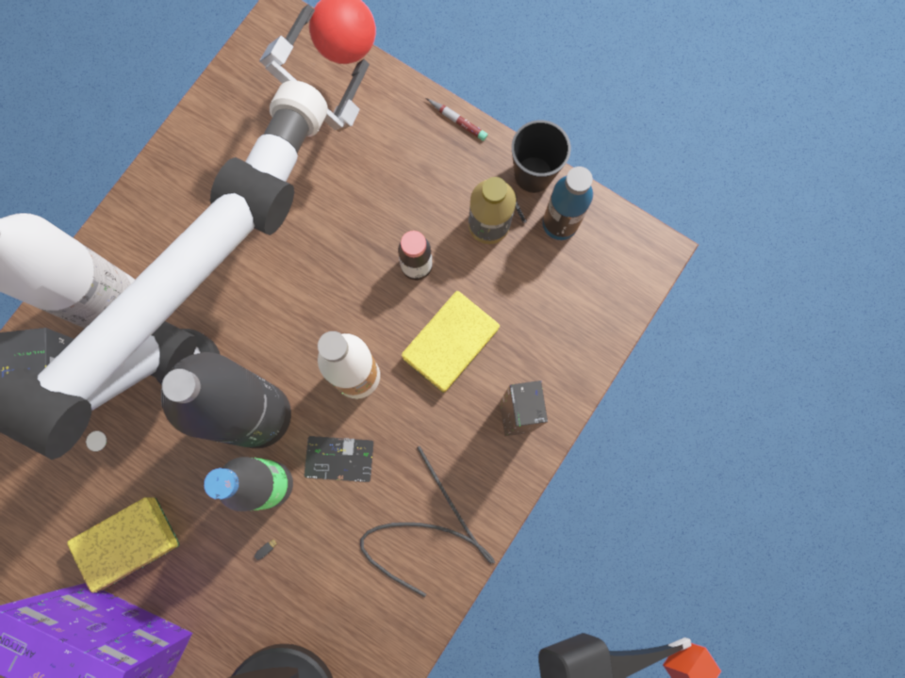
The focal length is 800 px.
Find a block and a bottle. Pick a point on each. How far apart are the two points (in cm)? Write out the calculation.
Block: at (692, 664), depth ≈ 80.4 cm
Bottle: at (415, 255), depth ≈ 98.0 cm
Offset across the image ≈ 52.0 cm
Depth offset = 98.0 - 80.4 = 17.6 cm
Straight-line distance = √(offset across the image² + depth offset²) = √(52.0² + 17.6²) = 54.9 cm
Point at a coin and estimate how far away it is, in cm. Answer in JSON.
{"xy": [96, 441], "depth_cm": 102.9}
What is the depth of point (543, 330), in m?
1.062
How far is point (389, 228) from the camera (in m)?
1.086
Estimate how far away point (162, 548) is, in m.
0.972
